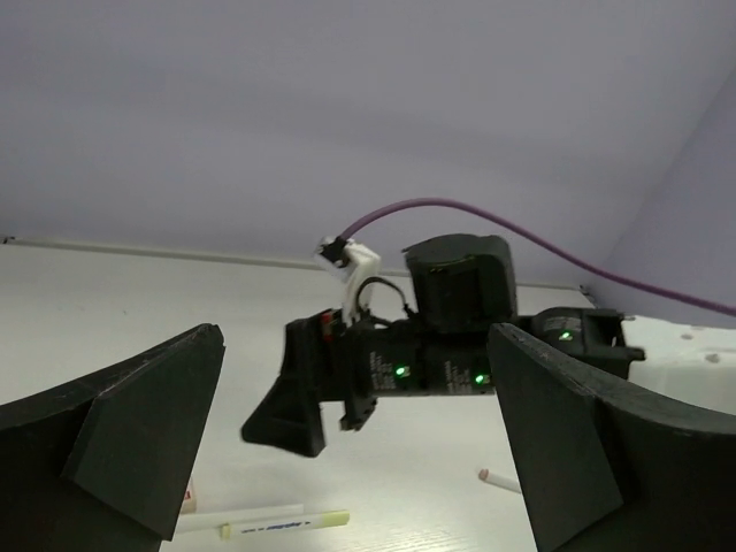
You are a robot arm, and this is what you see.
Give me the range from the camera to the surface at [543, 185].
88.4 cm
Work out how far the surface at [252, 372] is from the surface at [581, 23].
73.1 cm
The surface at [374, 81] — depth?
68.8 cm
How far into the scene is the surface at [252, 372], counting from the camera?
57.7 cm
Can you estimate how far the surface at [576, 79] is from the surface at [374, 81]?
35.9 cm
Does the surface at [562, 132] or the surface at [581, 23] sit farther from the camera?
The surface at [562, 132]
